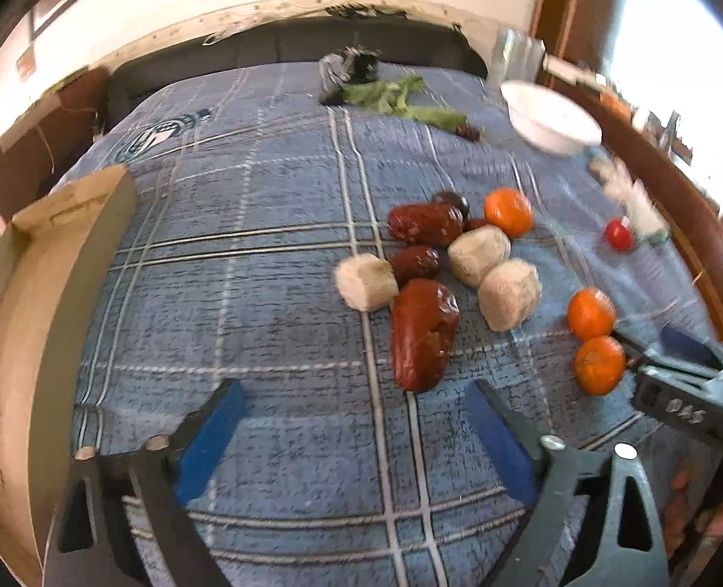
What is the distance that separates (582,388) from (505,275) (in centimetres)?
8.0

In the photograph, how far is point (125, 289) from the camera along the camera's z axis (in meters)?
0.138

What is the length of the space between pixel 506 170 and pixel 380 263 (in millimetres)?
179

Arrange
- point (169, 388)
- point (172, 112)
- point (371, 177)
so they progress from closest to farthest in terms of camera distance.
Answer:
point (169, 388) < point (371, 177) < point (172, 112)

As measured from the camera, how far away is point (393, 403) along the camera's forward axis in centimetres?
11.7

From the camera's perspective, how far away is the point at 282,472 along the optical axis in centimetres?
9.7

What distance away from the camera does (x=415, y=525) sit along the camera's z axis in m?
0.086

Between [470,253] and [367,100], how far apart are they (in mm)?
268

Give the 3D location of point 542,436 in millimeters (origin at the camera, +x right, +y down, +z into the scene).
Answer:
(53, 41, 65)

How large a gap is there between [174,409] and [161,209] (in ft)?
0.510

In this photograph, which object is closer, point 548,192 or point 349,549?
point 349,549

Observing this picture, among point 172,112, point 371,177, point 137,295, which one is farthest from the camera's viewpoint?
point 172,112

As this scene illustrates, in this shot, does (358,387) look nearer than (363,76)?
Yes

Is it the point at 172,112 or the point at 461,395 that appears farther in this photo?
the point at 172,112

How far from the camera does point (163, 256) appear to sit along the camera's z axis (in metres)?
0.155

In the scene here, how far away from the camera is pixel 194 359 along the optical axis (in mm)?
120

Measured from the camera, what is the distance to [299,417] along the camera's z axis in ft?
0.364

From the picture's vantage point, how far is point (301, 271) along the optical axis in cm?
15.4

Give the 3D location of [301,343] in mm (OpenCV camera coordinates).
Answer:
(-28, 23, 130)

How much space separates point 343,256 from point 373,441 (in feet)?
0.323

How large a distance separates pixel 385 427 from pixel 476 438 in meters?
0.041

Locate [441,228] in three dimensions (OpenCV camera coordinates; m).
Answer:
(0.045, -0.037, 0.157)

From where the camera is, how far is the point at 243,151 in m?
0.219
